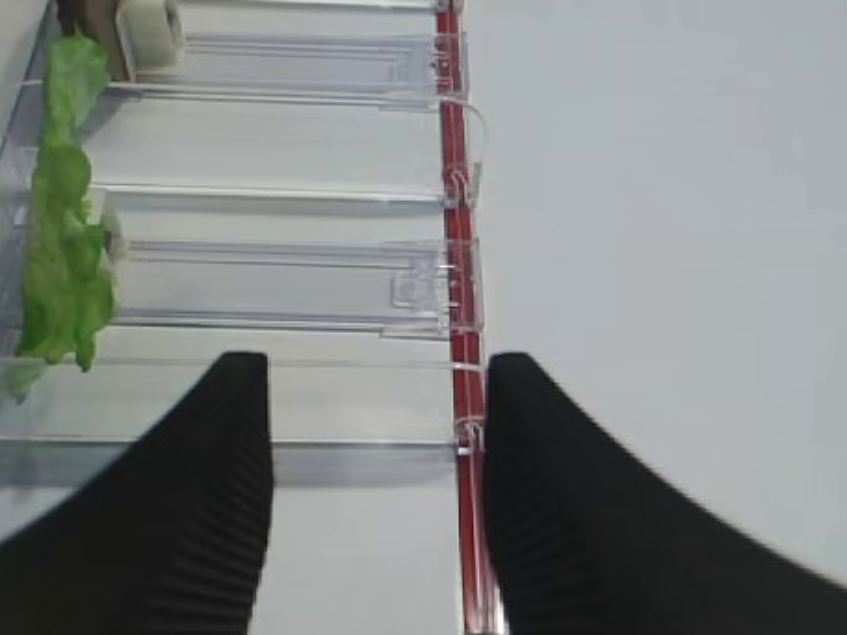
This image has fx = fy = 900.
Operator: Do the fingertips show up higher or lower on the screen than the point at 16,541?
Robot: In the camera image, the fingertips appear higher than the point at 16,541.
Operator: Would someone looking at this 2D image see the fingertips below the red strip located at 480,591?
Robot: No.
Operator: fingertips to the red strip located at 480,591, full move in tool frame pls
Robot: The fingertips will meet the red strip located at 480,591 after a gripper-frame move of 30 mm to the right, 139 mm down and 108 mm forward.
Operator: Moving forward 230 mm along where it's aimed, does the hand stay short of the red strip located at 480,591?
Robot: No.
